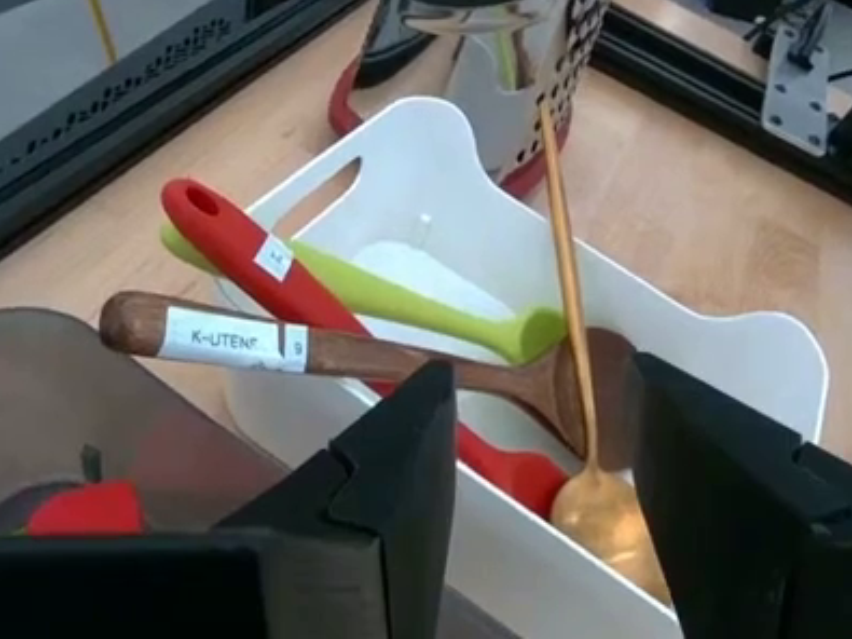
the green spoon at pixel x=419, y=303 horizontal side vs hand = left
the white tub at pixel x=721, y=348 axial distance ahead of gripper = 16 cm
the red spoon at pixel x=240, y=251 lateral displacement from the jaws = left: 7 cm
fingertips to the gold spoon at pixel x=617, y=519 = right: 4 cm, down: 11 cm, forward: 10 cm
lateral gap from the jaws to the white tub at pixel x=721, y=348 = right: 9 cm
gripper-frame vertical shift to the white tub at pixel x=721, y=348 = down: 8 cm
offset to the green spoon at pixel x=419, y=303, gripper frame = left: 3 cm, down: 4 cm, forward: 13 cm
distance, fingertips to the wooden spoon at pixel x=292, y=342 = 9 cm
